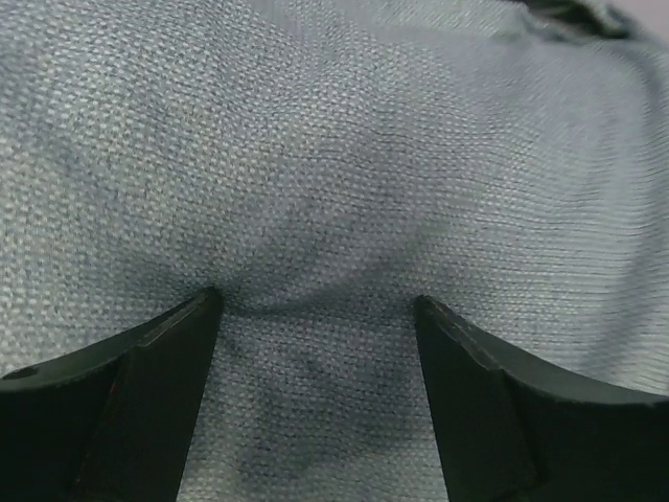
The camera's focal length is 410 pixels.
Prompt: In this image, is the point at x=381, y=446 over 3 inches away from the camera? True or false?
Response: true

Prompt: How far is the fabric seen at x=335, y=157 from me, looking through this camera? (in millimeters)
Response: Around 137 millimeters.

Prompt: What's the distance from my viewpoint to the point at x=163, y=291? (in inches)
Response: Roughly 5.1 inches from the viewpoint.

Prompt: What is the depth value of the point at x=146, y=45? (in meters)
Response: The point at x=146, y=45 sits about 0.123 meters away.

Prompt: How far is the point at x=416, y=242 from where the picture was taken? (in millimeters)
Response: It's roughly 150 millimeters from the lens.

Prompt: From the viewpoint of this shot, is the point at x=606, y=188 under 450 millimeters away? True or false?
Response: true

